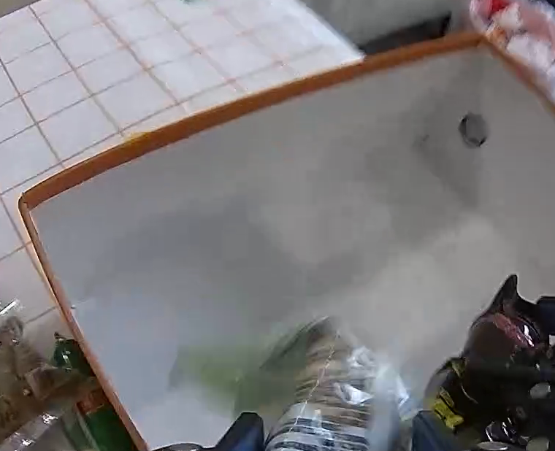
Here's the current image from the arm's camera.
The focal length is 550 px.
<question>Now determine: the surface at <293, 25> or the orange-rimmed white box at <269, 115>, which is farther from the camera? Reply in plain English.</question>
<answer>Between the orange-rimmed white box at <269, 115> and the surface at <293, 25>, the one that lies farther from the camera is the surface at <293, 25>.</answer>
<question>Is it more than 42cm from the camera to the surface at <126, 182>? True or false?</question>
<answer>False</answer>
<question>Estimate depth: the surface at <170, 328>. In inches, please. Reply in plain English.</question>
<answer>The surface at <170, 328> lies at roughly 11.7in from the camera.</answer>
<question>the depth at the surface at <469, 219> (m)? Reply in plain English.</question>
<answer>In camera coordinates, the surface at <469, 219> has a depth of 0.375m.</answer>
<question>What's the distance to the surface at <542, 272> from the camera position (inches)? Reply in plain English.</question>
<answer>Seen from the camera, the surface at <542, 272> lies at a depth of 14.1in.</answer>
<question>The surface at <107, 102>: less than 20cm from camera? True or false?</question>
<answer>False</answer>
